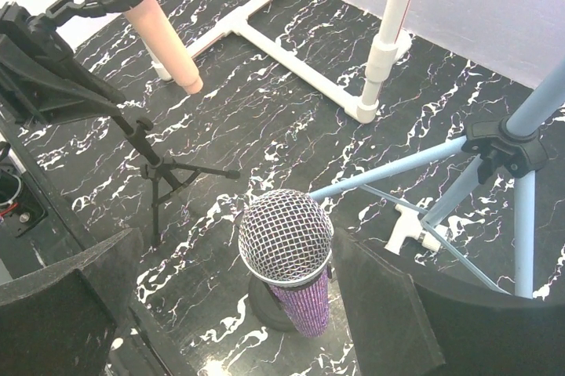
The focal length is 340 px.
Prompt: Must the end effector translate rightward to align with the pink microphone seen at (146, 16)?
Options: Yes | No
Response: No

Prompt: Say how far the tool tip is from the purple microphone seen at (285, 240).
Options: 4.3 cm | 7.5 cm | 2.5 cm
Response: 2.5 cm

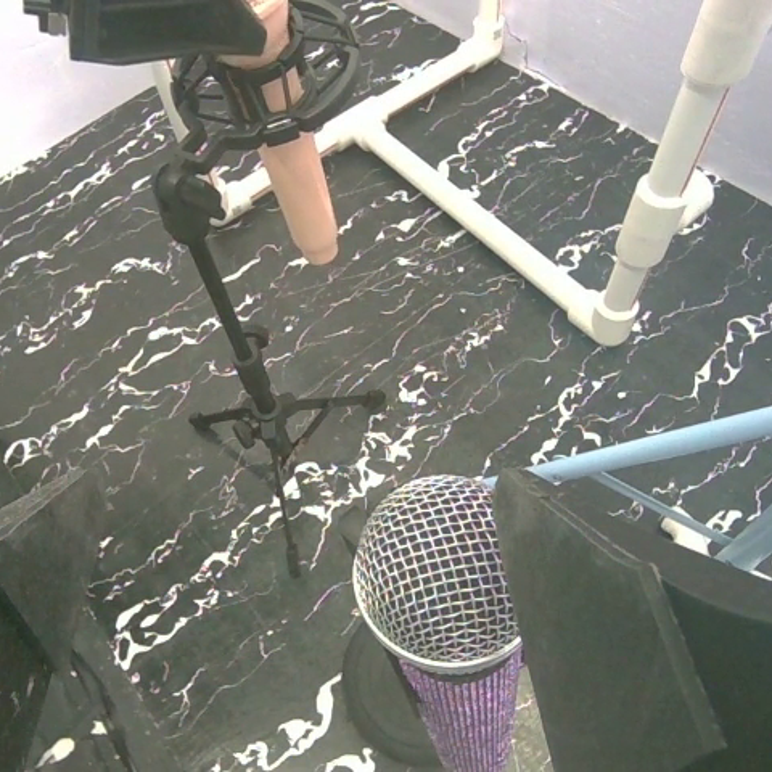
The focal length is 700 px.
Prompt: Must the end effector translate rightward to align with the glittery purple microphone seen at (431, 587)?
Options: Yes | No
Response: Yes

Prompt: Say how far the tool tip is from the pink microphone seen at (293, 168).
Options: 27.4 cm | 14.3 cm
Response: 27.4 cm

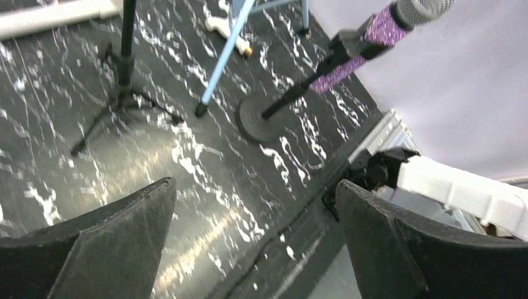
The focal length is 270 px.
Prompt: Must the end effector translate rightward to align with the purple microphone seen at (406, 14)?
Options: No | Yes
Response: Yes

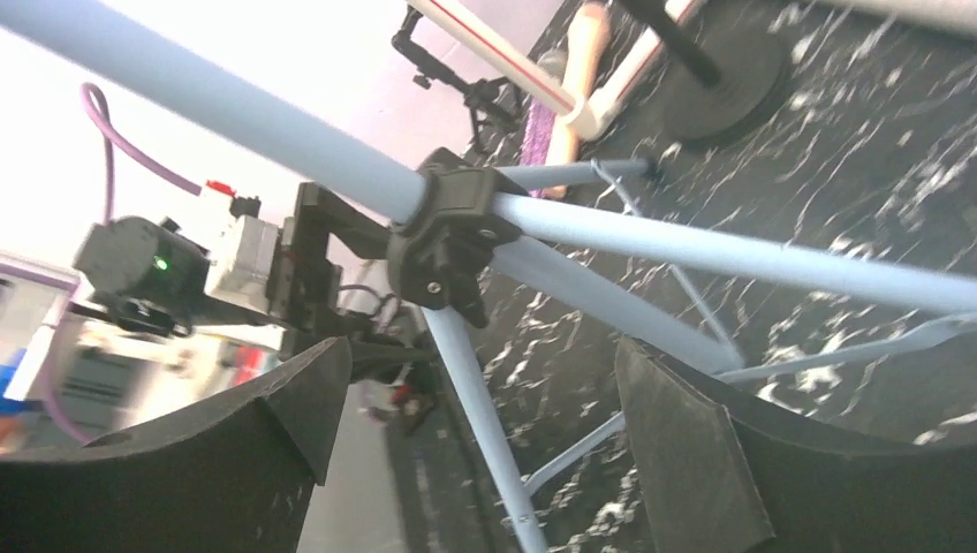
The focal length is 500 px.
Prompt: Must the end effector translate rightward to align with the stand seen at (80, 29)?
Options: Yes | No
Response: No

